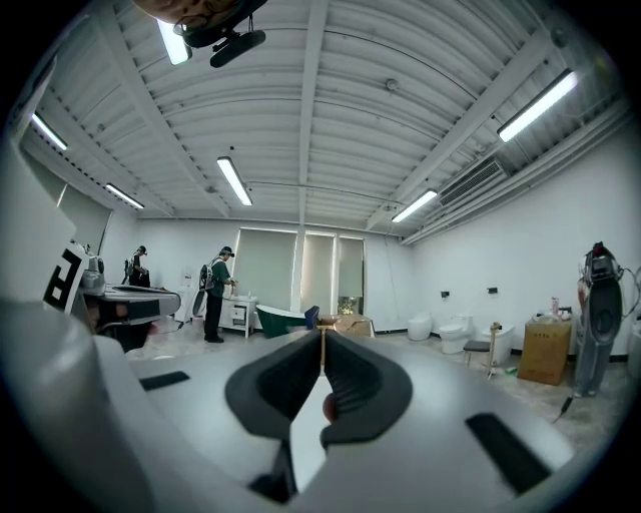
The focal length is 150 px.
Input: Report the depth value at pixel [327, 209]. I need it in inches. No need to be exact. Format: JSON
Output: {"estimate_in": 141}
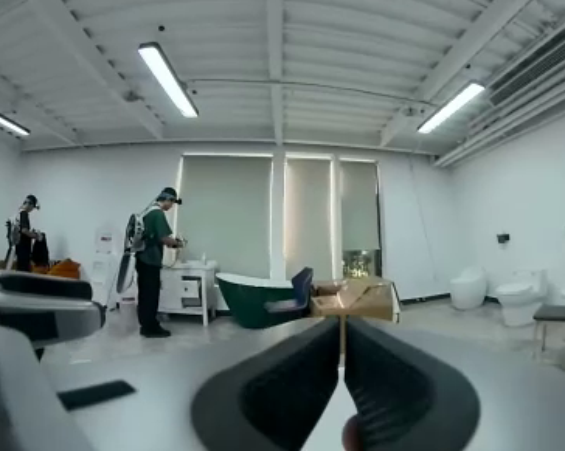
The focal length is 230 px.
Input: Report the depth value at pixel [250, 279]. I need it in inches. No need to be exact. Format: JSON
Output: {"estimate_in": 139}
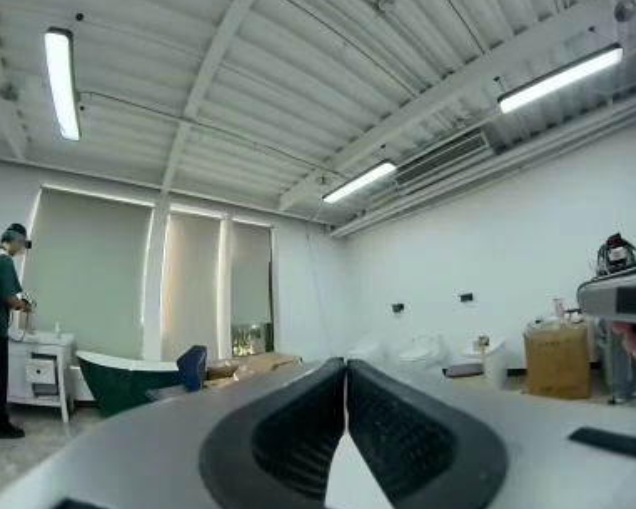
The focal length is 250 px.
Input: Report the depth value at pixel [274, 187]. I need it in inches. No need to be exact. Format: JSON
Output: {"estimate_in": 152}
